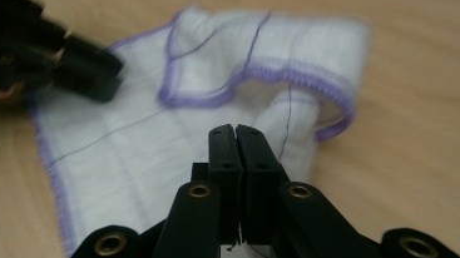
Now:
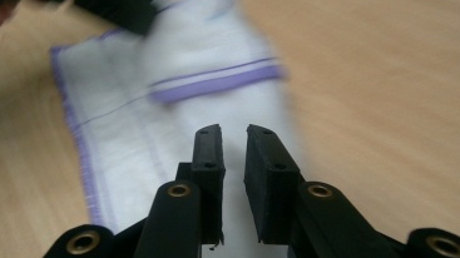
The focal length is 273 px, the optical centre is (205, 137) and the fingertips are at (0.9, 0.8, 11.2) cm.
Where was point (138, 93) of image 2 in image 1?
[116, 124]
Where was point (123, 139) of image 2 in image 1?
[102, 176]
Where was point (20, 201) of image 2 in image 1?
out of view
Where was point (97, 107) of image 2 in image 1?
[72, 140]
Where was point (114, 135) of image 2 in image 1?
[93, 171]
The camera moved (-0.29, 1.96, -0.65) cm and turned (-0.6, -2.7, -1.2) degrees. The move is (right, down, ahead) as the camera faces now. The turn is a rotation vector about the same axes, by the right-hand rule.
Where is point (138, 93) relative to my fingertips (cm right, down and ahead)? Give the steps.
Same point in image 1: (116, 124)
Lens distortion: small
Without the rotation = (116, 124) rotated by (0.6, 2.7, 1.2) degrees = (130, 120)
Parallax in y = 120 - 93 = 27 px
Pixels from centre = 120 - 137 = -17 px
Depth = (focal length * move down - pixels from centre * move ahead) / parallax = (273 * 1.96 - (-17) * (-0.65)) / 27 = (535.08 - 11.05) / 27 = 524.03 / 27 = 19.4 cm
Right of the camera = (x - centre x) * depth / focal length = (138 - 205) * 19.4 / 273 = -4.8 cm
Down from the camera = (y - centre y) * depth / focal length = (93 - 137) * 19.4 / 273 = -3.1 cm
Offset = (right, down, depth) - fingertips = (-4.8, -3.1, 19.4) - (0.9, 0.8, 11.2) = (-5.7, -3.9, 8.2) cm
Is that point where the fingertips would close? no
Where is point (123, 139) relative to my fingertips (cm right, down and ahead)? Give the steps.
Same point in image 1: (102, 176)
Lens distortion: small
Without the rotation = (102, 176) rotated by (0.6, 2.7, 1.2) degrees = (116, 170)
Parallax in y = 170 - 139 = 31 px
Pixels from centre = 170 - 137 = 33 px
Depth = (focal length * move down - pixels from centre * move ahead) / parallax = (273 * 1.96 - 33 * (-0.65)) / 31 = (535.08 - (-21.45)) / 31 = 556.53 / 31 = 18.0 cm
Right of the camera = (x - centre x) * depth / focal length = (123 - 205) * 18.0 / 273 = -5.4 cm
Down from the camera = (y - centre y) * depth / focal length = (139 - 137) * 18.0 / 273 = 0.1 cm
Offset = (right, down, depth) - fingertips = (-5.4, 0.1, 18.0) - (0.9, 0.8, 11.2) = (-6.3, -0.7, 6.8) cm
Is that point where the fingertips would close? no
